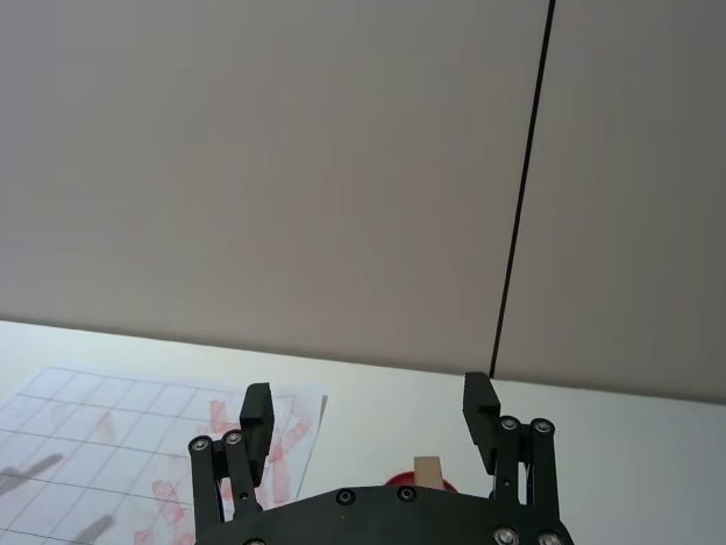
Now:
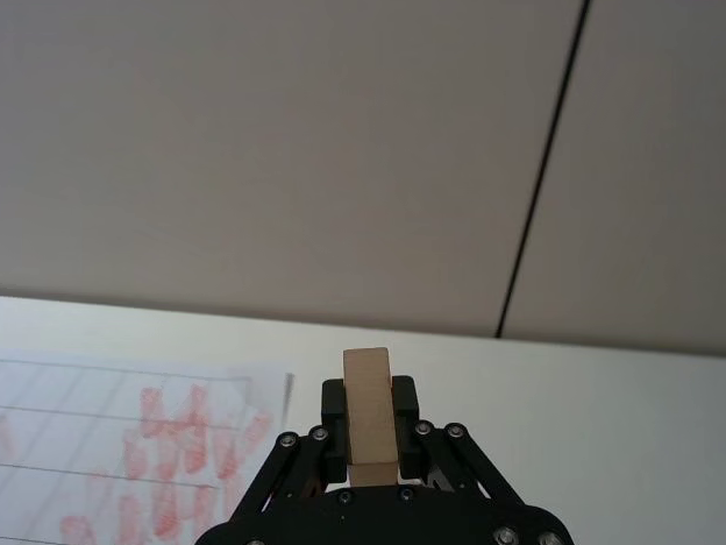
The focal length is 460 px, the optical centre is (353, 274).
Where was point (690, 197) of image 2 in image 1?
[620, 263]
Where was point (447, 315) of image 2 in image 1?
[450, 356]
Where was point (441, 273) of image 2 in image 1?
[444, 319]
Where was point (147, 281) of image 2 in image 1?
[217, 322]
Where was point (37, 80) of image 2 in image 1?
[171, 175]
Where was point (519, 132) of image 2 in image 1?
[494, 215]
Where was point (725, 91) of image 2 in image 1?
[626, 192]
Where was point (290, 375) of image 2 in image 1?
[325, 396]
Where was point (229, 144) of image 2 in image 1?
[294, 220]
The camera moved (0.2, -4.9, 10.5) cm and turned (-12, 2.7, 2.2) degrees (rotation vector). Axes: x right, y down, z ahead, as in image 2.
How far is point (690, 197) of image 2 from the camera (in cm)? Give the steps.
Same point in image 1: (620, 263)
Lens distortion: small
With the camera's turn undone = (620, 263) rotated by (12, -2.7, -2.2) degrees = (597, 156)
Disparity in x = 597 - 690 = -93 px
Pixels from centre = 597 - 353 = 244 px
Depth = (focal length * move right - pixels from centre * move ahead) / disparity = (460 * 0.2 - 244 * 10.5) / (-93) = (92 - 2562) / (-93) = -2470 / (-93) = 26.6 cm
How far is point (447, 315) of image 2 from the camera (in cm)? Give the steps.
Same point in image 1: (450, 356)
Lens distortion: small
With the camera's turn undone = (450, 356) rotated by (12, -2.7, -2.2) degrees = (427, 255)
Disparity in y = 255 - 315 = -60 px
Pixels from centre = 255 - 274 = -19 px
Depth = (focal length * move down - pixels from centre * move ahead) / disparity = (460 * (-4.9) - (-19) * 10.5) / (-60) = (-2254 - (-199.5)) / (-60) = -2054.5 / (-60) = 34.2 cm
